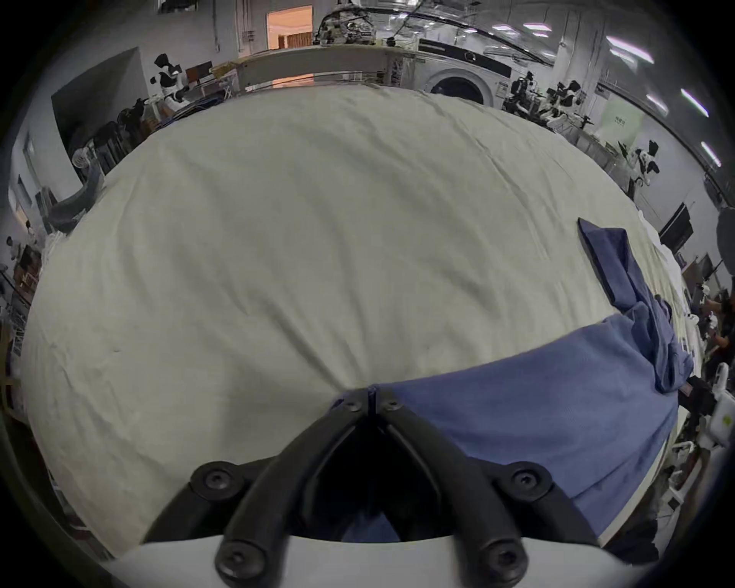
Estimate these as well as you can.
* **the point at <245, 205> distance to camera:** 150 mm
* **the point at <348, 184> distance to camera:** 169 mm
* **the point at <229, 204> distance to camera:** 151 mm
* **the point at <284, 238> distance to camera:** 137 mm
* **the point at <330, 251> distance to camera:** 137 mm
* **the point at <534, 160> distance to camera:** 269 mm
